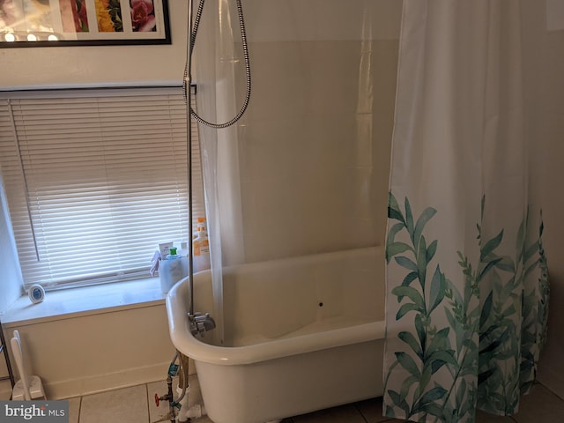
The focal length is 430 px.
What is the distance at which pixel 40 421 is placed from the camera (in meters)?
1.69

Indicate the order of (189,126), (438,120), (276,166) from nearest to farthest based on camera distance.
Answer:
(438,120) → (189,126) → (276,166)

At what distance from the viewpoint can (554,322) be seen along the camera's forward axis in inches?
74.2

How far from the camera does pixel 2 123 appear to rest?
1.94 meters

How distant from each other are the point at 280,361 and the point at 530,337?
0.93m

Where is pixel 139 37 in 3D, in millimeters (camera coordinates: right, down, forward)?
(-588, -719, 1775)

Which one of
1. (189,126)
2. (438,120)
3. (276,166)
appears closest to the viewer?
(438,120)

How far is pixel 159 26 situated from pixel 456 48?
120 centimetres

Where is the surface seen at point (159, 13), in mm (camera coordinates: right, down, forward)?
(-505, -818, 1776)

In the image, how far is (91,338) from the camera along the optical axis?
1948 mm

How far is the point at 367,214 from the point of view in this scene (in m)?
2.01

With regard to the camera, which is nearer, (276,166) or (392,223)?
(392,223)

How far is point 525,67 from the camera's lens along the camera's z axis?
1.33 metres

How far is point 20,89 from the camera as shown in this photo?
6.16ft

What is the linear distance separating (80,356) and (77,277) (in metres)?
0.41

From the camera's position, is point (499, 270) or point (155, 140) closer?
point (499, 270)

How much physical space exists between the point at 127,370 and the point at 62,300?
0.46 m

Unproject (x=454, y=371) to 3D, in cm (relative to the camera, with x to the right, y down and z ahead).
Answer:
(55, 51, 138)

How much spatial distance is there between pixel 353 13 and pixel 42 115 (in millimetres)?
1457

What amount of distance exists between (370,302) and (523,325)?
0.67 meters

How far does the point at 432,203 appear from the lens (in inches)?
51.6

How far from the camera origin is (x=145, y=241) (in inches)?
88.5

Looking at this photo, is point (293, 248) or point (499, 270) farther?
point (293, 248)
